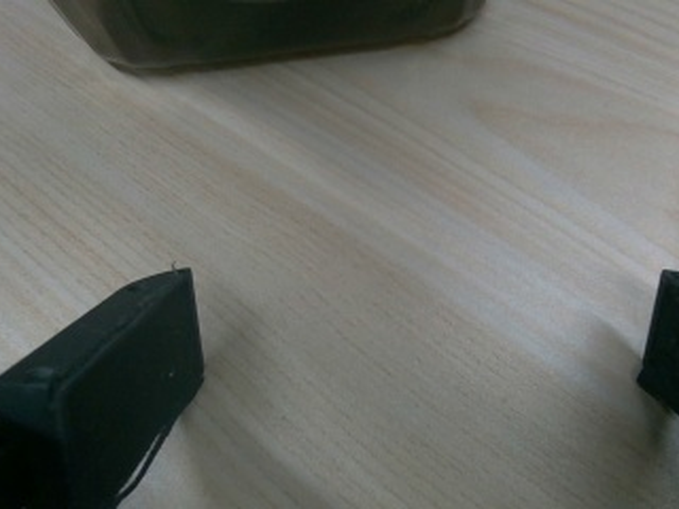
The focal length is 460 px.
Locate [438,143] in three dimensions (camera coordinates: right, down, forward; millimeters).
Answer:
(27, -30, 121)

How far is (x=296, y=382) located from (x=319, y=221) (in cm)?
3.9

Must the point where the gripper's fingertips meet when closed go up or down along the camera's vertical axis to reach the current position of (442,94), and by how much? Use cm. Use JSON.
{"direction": "up", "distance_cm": 5.2}

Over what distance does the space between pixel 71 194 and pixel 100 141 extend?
0.057ft

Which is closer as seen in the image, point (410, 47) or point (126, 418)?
point (126, 418)

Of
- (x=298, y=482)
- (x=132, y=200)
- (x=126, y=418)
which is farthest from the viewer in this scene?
(x=132, y=200)

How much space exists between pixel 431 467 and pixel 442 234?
0.168 feet

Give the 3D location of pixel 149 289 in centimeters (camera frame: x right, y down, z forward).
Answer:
(-2.9, 0.5, 7.4)

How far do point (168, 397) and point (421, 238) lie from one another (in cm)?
6.3

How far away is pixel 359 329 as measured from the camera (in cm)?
10.0

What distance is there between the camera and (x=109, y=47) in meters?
0.132

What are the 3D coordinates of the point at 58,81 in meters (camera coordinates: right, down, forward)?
(-0.082, -0.051, 0.143)

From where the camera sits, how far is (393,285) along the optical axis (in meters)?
0.104

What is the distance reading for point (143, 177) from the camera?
12.4cm

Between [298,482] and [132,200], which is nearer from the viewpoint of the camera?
[298,482]

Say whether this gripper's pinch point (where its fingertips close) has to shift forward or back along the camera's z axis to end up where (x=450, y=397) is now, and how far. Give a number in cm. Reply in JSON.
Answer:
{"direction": "back", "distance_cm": 1.9}

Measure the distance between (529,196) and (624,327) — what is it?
0.038 m

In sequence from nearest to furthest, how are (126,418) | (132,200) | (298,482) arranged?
1. (126,418)
2. (298,482)
3. (132,200)

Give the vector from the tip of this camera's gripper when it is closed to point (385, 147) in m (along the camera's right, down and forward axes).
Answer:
(-0.007, -0.035, 0.011)

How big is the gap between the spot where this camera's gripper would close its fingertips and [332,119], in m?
0.051

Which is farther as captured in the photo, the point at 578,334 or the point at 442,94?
the point at 442,94

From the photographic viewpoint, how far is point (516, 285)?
101mm

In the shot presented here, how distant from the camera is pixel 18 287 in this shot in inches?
4.42

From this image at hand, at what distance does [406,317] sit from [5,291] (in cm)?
9.2

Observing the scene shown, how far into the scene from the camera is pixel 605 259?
10.2 centimetres

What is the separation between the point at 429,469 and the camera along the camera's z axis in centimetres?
8.6

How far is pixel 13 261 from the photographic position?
0.116 meters
